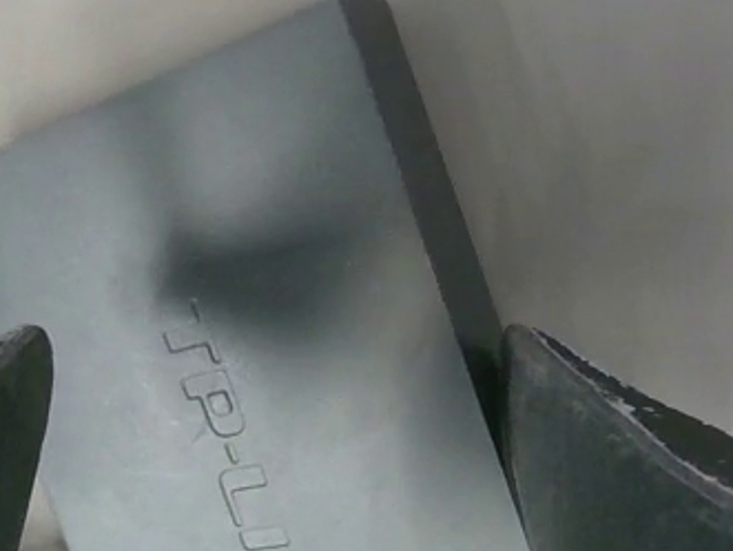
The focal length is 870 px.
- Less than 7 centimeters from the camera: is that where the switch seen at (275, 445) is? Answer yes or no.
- no
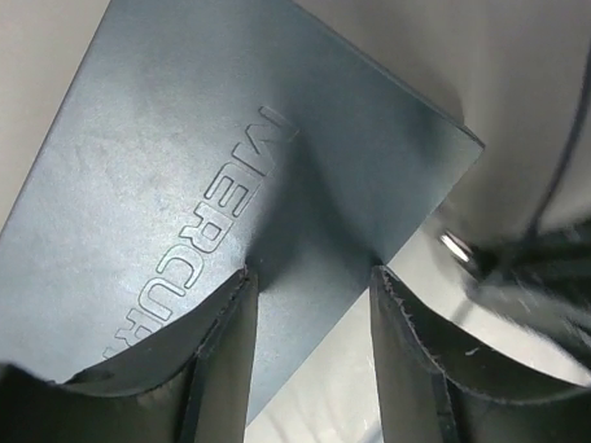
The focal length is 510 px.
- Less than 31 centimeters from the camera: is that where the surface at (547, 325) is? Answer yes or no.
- yes
